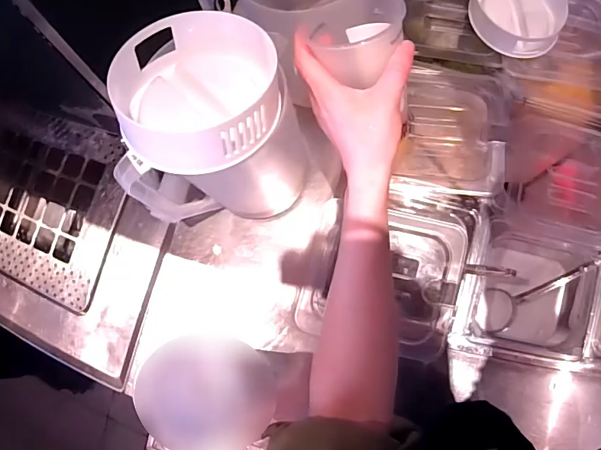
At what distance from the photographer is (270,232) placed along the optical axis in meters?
0.579

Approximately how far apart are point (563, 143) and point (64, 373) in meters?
1.261

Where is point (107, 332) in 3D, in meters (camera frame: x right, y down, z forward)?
(-0.253, 0.147, 0.576)

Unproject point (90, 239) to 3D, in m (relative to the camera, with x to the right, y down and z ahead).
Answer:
(-0.288, 0.025, 0.604)

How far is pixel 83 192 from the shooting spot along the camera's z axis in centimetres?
61.7

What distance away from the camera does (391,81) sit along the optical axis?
1.104 ft

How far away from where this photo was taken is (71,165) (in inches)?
24.84

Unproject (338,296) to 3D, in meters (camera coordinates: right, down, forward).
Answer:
(0.029, 0.056, 0.364)

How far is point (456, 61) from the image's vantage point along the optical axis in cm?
63.7

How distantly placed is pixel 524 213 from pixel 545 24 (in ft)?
0.841

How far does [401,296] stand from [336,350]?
0.189 meters

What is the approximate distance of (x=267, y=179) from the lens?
52.0 centimetres

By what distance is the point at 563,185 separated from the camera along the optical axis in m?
0.536

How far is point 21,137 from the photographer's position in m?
0.662

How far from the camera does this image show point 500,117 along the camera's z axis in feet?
1.761
